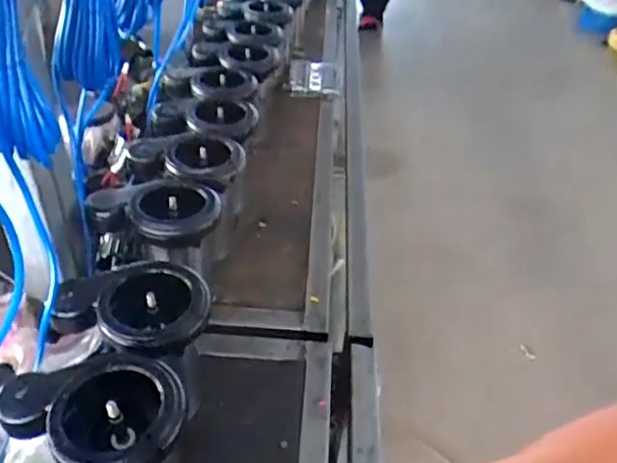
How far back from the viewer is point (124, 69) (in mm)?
1186

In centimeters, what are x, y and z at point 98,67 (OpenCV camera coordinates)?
(-24.6, -19.2, 67.2)

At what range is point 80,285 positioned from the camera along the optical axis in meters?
0.647

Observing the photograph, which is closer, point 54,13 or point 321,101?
point 54,13

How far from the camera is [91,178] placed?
977 mm

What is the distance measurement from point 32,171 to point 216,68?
0.579 m

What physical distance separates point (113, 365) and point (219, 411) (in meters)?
0.214

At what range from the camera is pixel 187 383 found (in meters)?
0.734

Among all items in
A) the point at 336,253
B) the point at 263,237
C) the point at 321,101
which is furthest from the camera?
the point at 336,253

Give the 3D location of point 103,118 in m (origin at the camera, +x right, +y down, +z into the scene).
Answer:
(-0.399, -0.220, 1.120)

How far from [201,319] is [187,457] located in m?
0.181

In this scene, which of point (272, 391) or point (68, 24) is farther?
point (272, 391)

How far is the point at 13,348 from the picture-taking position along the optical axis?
2.186 feet

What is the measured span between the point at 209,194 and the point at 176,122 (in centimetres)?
26.5

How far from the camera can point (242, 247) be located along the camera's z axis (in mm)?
1004

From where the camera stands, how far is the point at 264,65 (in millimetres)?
1158

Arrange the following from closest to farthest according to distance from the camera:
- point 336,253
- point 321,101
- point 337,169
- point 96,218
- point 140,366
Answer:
point 140,366 < point 96,218 < point 321,101 < point 336,253 < point 337,169

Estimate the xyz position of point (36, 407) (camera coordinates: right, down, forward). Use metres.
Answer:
(-0.247, 0.160, 0.524)

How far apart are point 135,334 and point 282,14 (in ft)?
2.974

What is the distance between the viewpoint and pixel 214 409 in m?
0.717

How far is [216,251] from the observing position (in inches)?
37.64

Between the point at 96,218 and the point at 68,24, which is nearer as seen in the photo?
the point at 68,24

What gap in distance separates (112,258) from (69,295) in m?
0.200
